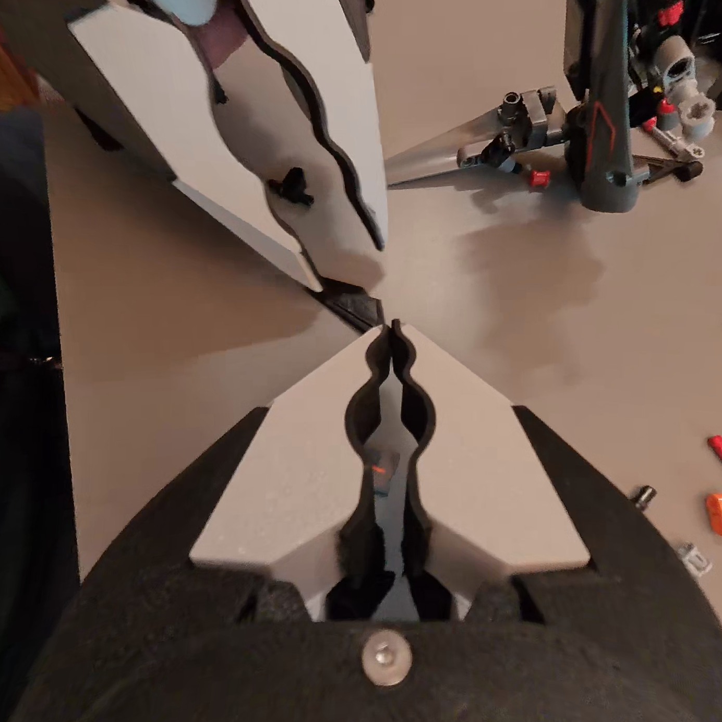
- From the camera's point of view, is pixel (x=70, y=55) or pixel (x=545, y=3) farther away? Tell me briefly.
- Looks like pixel (x=545, y=3).
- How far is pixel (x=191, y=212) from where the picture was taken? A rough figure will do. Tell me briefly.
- Estimated at 0.21 meters.
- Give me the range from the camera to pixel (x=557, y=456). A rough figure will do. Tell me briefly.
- Roughly 0.08 meters.
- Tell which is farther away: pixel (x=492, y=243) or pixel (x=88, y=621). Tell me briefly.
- Pixel (x=492, y=243) is farther.
